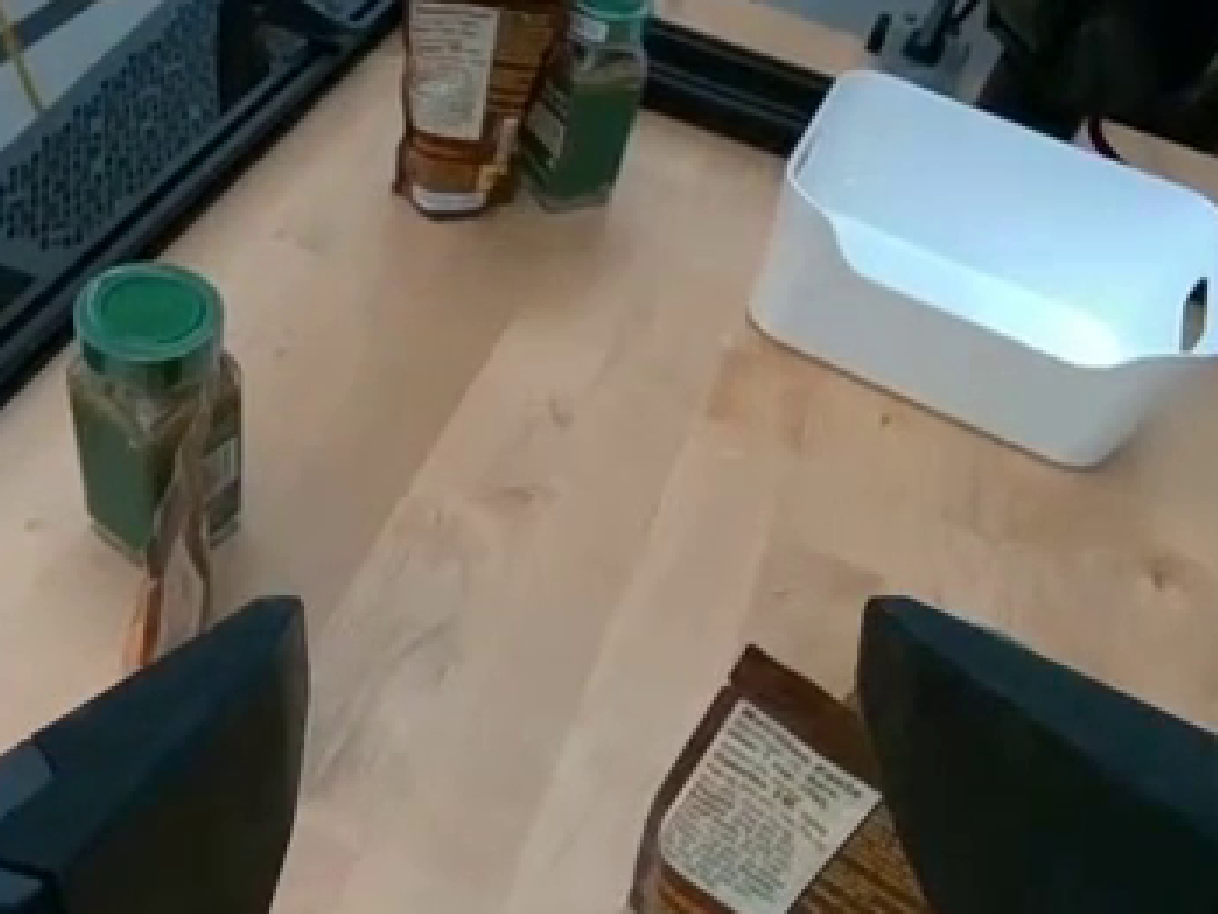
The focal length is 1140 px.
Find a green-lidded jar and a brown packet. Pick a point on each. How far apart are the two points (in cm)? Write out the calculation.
Green-lidded jar: pixel (152, 369), depth ≈ 33.4 cm
Brown packet: pixel (771, 894), depth ≈ 29.9 cm
Offset across the image ≈ 22.4 cm
Depth offset = 33.4 - 29.9 = 3.5 cm
Distance = sqrt(offset across the image^2 + depth offset^2) = sqrt(22.4^2 + 3.5^2) = 22.7 cm
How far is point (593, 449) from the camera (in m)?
0.48
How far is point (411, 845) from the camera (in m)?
0.36
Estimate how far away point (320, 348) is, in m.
0.50
